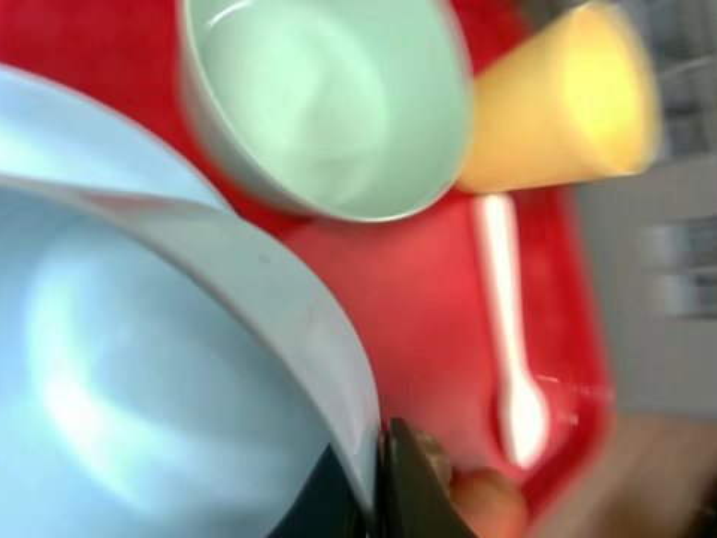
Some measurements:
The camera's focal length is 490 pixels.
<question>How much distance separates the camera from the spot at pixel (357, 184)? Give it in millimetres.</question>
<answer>221 millimetres.</answer>
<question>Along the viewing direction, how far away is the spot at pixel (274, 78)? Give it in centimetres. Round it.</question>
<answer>20 centimetres.</answer>
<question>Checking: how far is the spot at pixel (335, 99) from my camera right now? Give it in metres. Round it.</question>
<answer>0.22 metres.</answer>
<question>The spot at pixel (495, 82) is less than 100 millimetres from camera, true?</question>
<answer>No.</answer>
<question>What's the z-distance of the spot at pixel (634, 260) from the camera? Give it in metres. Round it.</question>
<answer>0.31 metres.</answer>
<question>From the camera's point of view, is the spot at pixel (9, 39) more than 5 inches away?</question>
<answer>Yes.</answer>
